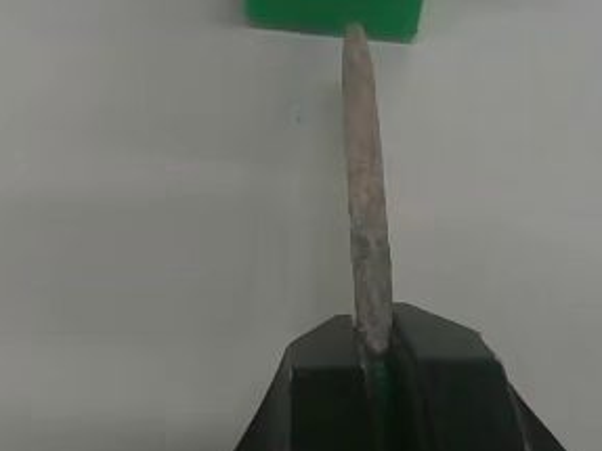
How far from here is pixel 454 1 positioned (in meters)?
0.137

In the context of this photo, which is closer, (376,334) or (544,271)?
(376,334)

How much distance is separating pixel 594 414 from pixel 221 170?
0.063 meters

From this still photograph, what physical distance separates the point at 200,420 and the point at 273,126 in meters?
0.046

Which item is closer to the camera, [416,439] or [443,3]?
[416,439]

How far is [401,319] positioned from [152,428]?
4.0 cm

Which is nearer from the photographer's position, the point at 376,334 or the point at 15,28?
the point at 376,334

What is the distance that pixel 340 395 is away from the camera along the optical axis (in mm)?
72

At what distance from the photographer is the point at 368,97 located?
123 millimetres

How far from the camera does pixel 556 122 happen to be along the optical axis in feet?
0.418

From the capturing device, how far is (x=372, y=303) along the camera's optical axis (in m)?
0.095

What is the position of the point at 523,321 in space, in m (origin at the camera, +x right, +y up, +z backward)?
(0.031, -0.013, -0.114)

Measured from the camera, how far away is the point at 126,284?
117mm

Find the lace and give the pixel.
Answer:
[363,191]

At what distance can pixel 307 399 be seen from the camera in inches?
2.83

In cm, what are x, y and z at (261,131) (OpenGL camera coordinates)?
(-0.6, 1.4, -12.7)

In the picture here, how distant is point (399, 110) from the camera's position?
0.422 ft

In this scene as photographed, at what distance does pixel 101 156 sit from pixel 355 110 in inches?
1.53
